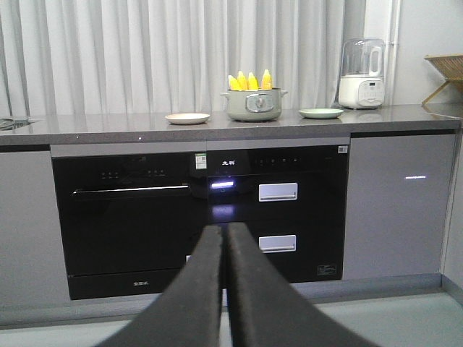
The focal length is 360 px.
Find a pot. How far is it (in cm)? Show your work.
Position in the image: (259, 105)
Endpoints: (227, 106), (280, 104)
Apparent size = sqrt((280 - 227)^2 + (106 - 104)^2) = 53 px
Actual size: about 22.6 cm
Depth = focal length * actual size / apparent size = 360 * 22.6 / 53 = 153.5 cm
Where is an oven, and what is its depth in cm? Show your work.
Position in the image: (285, 191)
Endpoints: (209, 219), (345, 210)
Apparent size = sqrt((345 - 209)^2 + (219 - 210)^2) = 136 px
Actual size: about 57.4 cm
Depth = focal length * actual size / apparent size = 360 * 57.4 / 136 = 151.9 cm
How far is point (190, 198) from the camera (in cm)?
142.8
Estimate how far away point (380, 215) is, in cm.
154.0
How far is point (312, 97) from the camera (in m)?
2.02
